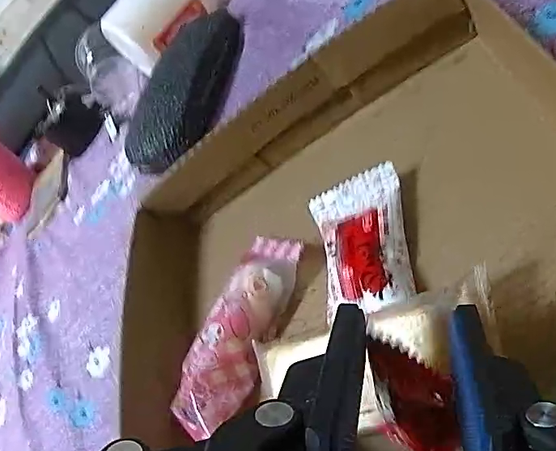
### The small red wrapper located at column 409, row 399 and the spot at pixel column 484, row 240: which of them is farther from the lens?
The more distant is the spot at pixel column 484, row 240.

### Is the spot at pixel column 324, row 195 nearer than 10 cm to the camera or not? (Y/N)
N

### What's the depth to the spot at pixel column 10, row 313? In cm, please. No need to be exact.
The camera is 46 cm from the spot at pixel column 10, row 313.

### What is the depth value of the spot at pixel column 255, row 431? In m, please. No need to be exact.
Its depth is about 0.08 m.

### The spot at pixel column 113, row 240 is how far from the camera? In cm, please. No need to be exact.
Looks like 36 cm.

